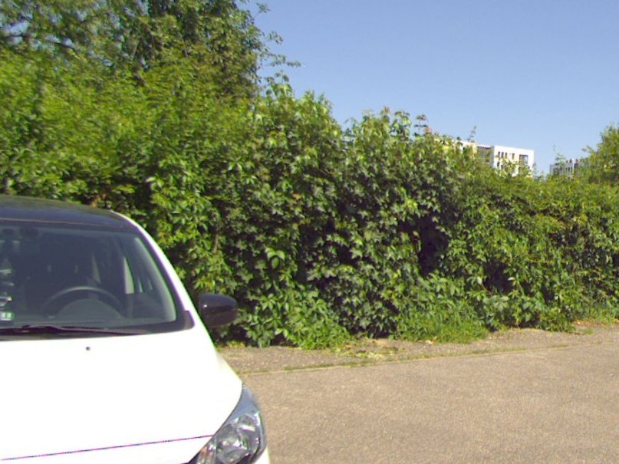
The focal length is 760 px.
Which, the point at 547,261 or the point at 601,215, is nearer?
the point at 547,261

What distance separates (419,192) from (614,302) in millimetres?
4392

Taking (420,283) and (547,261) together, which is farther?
(547,261)

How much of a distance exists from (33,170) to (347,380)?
3243 millimetres

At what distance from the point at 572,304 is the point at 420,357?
420cm

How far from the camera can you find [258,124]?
8.63 meters

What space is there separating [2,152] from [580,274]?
7.83m

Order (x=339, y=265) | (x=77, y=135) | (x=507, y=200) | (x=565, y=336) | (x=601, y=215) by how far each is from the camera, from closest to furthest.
(x=77, y=135), (x=339, y=265), (x=565, y=336), (x=507, y=200), (x=601, y=215)

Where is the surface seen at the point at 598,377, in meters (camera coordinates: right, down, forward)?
(2.82, 1.37, 7.05)

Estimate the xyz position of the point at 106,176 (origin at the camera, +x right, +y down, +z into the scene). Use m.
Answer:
(-1.82, -0.48, 7.62)

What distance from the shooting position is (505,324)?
33.3ft

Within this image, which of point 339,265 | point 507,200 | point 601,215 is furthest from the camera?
point 601,215

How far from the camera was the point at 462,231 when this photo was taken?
10218 millimetres

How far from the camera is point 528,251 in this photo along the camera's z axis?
10.1 m

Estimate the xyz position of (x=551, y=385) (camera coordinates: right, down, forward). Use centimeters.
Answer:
(223, 136, 671)

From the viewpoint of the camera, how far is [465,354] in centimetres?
806

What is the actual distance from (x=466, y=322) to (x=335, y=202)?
2286 mm

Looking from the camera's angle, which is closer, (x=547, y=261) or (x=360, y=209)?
(x=360, y=209)

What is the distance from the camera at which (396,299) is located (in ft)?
29.3

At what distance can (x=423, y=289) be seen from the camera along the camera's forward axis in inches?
374

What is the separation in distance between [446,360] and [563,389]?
56.9 inches

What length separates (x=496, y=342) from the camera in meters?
8.94

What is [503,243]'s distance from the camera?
394 inches
